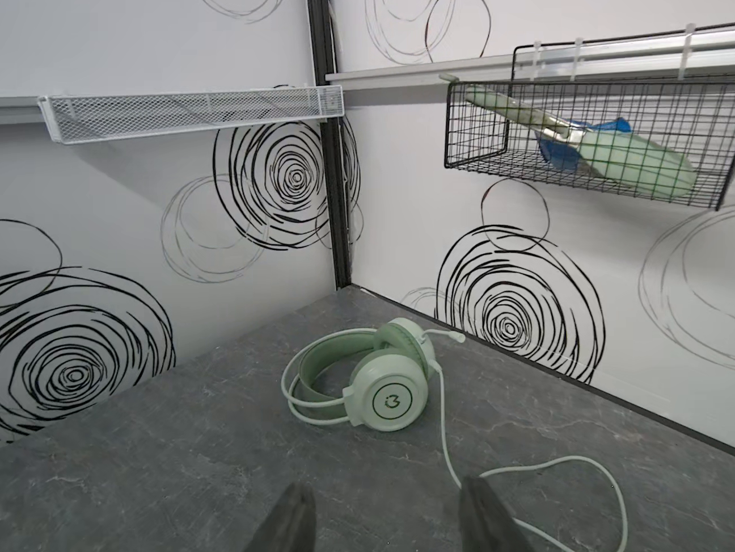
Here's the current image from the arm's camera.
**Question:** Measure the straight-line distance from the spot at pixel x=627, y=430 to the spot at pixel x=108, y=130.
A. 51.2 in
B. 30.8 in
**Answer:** B.

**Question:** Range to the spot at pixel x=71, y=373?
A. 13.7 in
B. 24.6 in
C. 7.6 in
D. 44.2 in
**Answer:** B.

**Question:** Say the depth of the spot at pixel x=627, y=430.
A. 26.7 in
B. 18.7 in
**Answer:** B.

